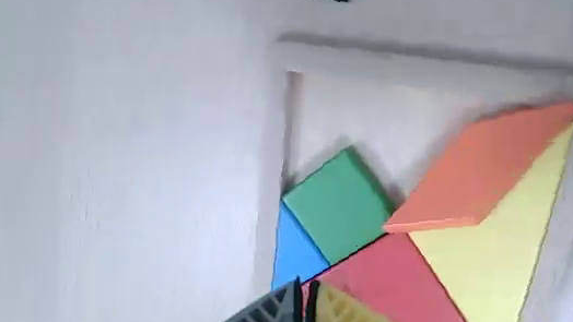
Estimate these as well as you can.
Q: Do you know how wide the green square is in centimetres? Digits only.
A: 3.7
Q: How far apart are the green square at pixel (338, 201) and the small blue triangle at pixel (294, 253) in real space, point to point in centimetres? Digits only.
A: 3.2
Q: Which of the tray or the small blue triangle is the shorter distance from the camera?
A: tray
